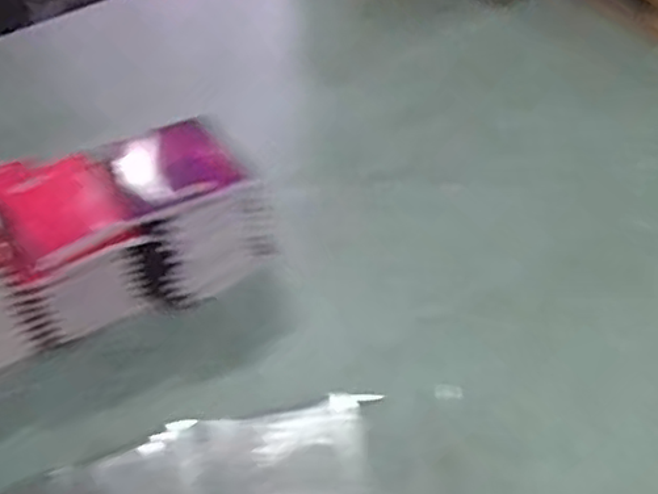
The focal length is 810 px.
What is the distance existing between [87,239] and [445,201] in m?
0.362

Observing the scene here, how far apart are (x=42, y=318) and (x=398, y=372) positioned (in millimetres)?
335

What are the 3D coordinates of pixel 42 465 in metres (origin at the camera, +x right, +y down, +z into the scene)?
(-0.242, 0.185, 0.693)

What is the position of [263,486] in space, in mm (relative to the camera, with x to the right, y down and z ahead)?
(-50, 185, 632)

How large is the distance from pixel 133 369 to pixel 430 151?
39.9cm

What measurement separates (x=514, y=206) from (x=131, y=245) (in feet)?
1.273

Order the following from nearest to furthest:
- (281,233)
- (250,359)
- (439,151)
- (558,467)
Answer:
(558,467) < (250,359) < (281,233) < (439,151)

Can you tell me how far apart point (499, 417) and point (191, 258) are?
0.320 metres

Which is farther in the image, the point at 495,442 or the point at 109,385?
the point at 109,385

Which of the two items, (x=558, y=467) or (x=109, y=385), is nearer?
(x=558, y=467)

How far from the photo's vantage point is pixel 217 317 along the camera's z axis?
76.5 centimetres

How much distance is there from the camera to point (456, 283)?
0.759m

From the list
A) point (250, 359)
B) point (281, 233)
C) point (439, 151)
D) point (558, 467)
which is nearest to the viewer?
point (558, 467)

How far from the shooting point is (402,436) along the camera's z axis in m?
0.653

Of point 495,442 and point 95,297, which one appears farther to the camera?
point 95,297

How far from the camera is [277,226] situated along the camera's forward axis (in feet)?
2.623

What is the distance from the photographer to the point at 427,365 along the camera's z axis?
700 millimetres

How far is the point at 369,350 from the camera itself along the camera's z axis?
71.2cm

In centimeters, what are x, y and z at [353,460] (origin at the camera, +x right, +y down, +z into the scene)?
(2.0, 16.8, 64.2)

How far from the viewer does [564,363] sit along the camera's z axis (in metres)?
0.696

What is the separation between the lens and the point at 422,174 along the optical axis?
0.879 m

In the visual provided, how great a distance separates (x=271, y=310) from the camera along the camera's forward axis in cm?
75.0

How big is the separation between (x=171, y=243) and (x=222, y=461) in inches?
8.27
